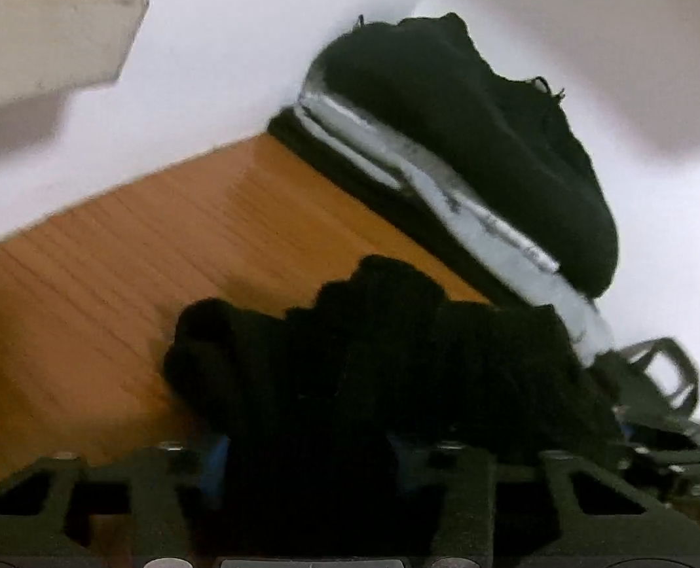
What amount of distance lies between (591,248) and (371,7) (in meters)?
0.259

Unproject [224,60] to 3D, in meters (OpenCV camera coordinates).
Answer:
(-0.053, -0.098, 0.195)

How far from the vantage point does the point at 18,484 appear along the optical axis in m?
0.067

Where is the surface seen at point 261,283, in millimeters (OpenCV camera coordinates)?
(-35, 0, 192)

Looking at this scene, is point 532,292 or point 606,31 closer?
point 532,292

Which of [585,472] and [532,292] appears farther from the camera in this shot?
[532,292]

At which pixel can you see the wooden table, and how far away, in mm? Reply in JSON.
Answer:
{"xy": [52, 319], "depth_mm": 121}

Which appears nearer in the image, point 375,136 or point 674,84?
point 375,136

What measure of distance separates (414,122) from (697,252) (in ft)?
1.595

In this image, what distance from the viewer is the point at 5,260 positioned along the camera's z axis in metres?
0.122

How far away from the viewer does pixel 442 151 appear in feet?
1.147

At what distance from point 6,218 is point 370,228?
0.685 feet

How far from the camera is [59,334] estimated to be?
119 mm

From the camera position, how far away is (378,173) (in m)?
0.335

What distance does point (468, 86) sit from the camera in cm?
34.9

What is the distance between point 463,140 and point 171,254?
0.821ft

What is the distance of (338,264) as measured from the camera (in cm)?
23.8

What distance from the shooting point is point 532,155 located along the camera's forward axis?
362mm
